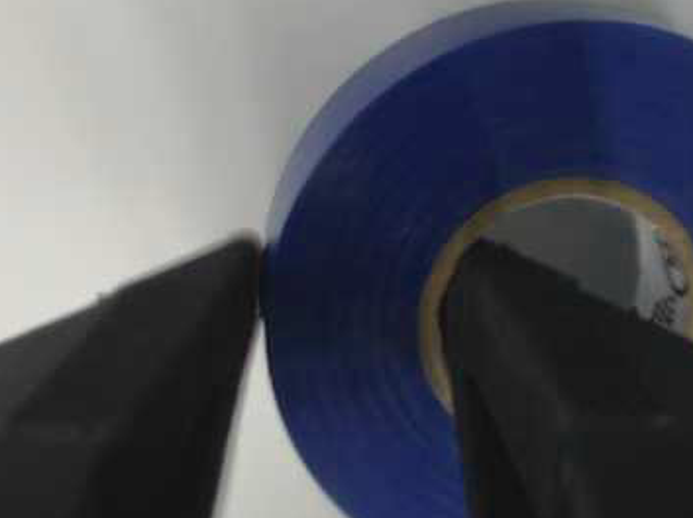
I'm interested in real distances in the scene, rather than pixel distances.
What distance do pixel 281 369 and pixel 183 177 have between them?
46mm

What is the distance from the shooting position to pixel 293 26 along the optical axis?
0.595 feet

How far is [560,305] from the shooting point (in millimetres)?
121

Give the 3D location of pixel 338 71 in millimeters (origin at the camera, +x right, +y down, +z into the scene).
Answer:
(-1, -27, 183)

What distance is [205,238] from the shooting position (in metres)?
0.19

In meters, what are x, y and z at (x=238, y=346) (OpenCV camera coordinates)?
(-0.012, 0.010, 0.146)

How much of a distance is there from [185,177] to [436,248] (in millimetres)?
52

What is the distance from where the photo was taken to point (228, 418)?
14.4 cm

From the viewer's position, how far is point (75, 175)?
0.18 m

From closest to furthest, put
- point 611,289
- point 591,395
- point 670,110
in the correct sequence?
point 591,395
point 670,110
point 611,289

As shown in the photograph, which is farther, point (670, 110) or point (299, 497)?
point (299, 497)

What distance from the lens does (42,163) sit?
183 millimetres

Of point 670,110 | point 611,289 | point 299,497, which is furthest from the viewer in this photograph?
point 299,497

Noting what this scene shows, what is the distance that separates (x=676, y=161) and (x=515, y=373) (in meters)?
0.05

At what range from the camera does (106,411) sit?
0.10 m

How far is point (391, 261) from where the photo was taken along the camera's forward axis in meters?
0.15

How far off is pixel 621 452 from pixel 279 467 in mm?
117

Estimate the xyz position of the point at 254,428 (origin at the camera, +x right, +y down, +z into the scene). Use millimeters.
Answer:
(-14, 26, 195)

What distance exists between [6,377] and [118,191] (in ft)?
0.28

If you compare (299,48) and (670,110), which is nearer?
(670,110)

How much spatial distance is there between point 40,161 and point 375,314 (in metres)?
0.06

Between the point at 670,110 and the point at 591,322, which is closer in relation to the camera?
the point at 591,322

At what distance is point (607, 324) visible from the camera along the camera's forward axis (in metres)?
0.12
